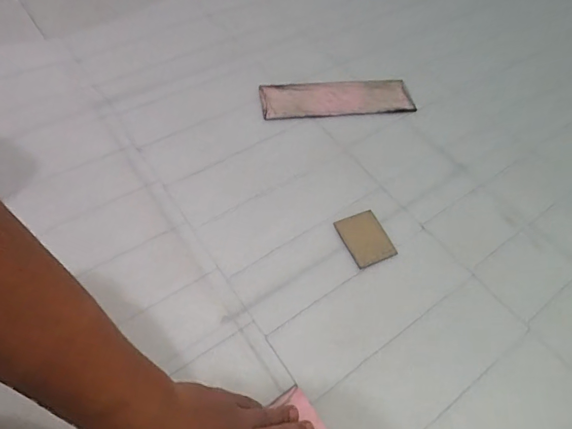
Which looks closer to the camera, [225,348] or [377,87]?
[225,348]

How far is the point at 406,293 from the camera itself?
462 millimetres

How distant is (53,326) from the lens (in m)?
0.229

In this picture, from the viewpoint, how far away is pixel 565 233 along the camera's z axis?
52.5cm

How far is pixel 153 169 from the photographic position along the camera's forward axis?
540 millimetres

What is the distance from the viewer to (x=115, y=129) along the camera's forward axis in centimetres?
57.4

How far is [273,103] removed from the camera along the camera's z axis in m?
0.631

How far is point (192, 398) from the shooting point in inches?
11.46

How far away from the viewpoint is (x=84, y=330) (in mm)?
243

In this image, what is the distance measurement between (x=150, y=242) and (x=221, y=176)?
0.457ft

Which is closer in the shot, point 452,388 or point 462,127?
point 452,388

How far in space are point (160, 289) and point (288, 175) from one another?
23.8cm

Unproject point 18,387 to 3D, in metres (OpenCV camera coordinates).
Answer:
(-0.156, 0.100, 0.227)

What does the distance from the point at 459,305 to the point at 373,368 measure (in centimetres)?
13.3

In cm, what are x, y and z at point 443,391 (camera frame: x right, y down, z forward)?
(16.1, 18.1, 39.9)

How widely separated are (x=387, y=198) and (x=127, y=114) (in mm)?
407

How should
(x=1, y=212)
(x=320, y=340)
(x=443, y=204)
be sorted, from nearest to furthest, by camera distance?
1. (x=1, y=212)
2. (x=320, y=340)
3. (x=443, y=204)

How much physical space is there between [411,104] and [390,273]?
316 millimetres

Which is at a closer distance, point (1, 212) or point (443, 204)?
point (1, 212)

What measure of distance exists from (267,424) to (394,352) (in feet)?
0.527

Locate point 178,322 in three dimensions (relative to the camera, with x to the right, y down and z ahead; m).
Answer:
(-0.116, 0.117, 0.422)

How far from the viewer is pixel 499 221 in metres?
0.529

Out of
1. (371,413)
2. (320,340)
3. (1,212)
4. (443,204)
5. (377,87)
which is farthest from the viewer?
(377,87)
